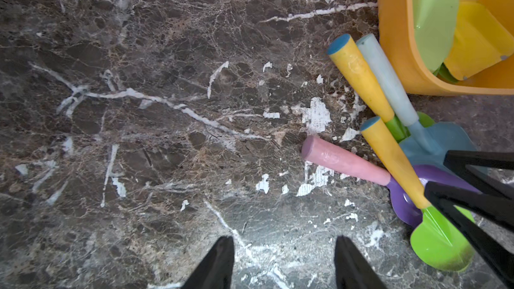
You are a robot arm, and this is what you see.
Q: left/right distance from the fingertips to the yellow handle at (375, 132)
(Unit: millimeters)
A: right 96 mm
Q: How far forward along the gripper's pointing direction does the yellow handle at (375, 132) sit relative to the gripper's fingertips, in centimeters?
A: 13.6 cm
